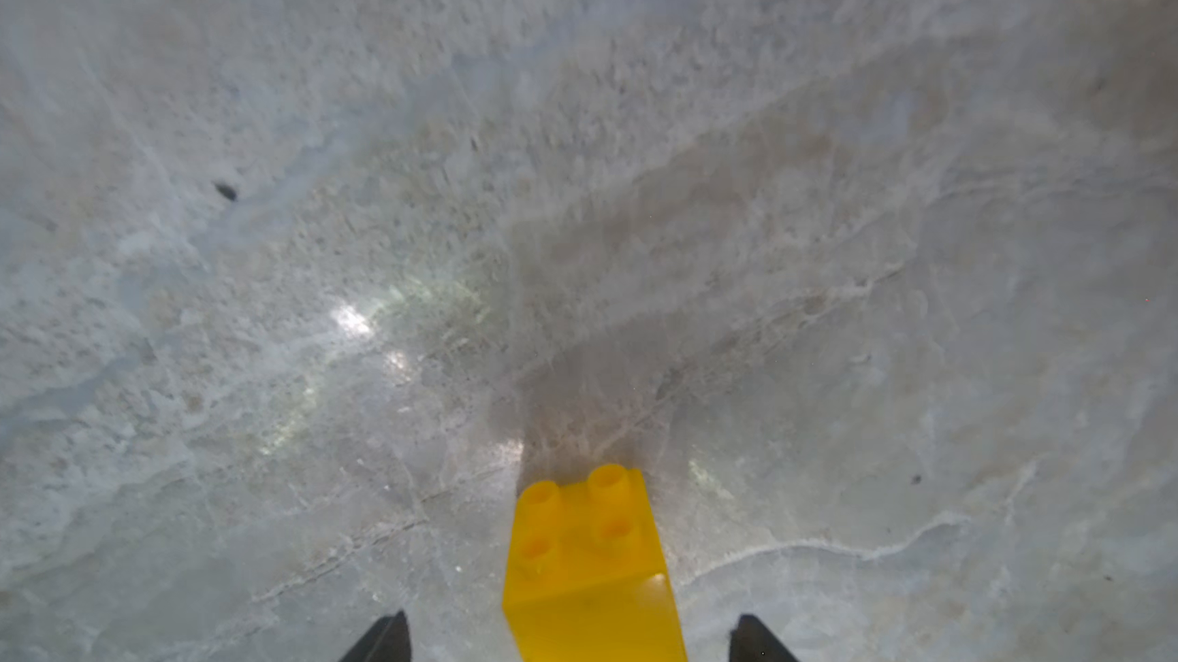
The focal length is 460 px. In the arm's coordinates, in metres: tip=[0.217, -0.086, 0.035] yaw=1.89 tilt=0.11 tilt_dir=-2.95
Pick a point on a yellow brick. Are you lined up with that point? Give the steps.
Yellow brick: at (590, 610)
Spot straight below the gripper: (564, 643)
Error right in the picture ≈ 0.005 m
Error up in the picture ≈ 0.012 m
Picture right, in the arm's axes = (cos(yaw), sin(yaw)) = (cos(1.89), sin(1.89)) = (-0.314, 0.949)
Picture up, in the arm's axes = (-sin(yaw), cos(yaw)) = (-0.949, -0.314)
Move = error right × picture right + error up × picture up = 0.005 × (-0.314, 0.949) + 0.012 × (-0.949, -0.314) = (-0.013, 0.001) m
Target = tip + move = (0.217, -0.086) + (-0.013, 0.001) = (0.204, -0.085) m
Length of the move = √((-0.013)² + 0.001²) = 0.013 m
Lined up (within 0.02 m)? 0.013 < 0.02, so yes
